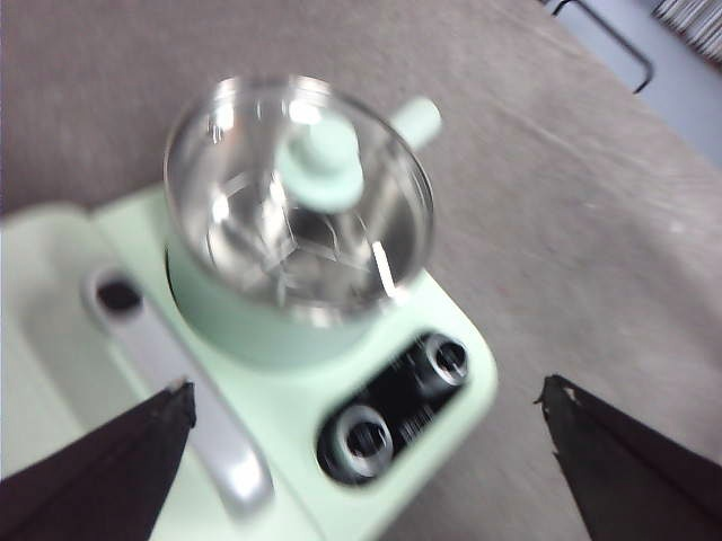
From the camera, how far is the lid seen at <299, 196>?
26.7 centimetres.
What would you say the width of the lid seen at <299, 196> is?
15.4 centimetres.
